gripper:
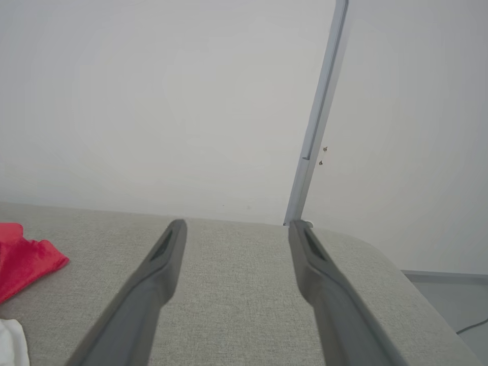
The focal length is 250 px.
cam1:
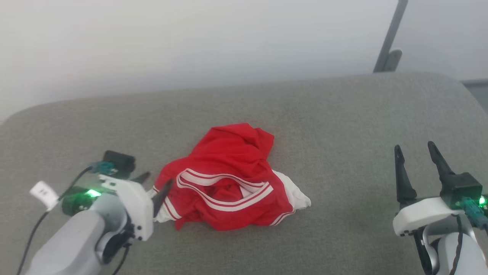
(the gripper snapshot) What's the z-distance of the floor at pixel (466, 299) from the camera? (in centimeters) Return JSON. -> {"estimate_cm": 86}
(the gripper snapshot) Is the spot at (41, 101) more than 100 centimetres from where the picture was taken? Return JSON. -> {"estimate": false}
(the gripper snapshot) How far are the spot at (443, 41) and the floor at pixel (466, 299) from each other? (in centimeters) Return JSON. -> {"estimate_cm": 84}
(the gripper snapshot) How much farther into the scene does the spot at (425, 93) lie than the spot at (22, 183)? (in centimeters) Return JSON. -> {"estimate_cm": 11}
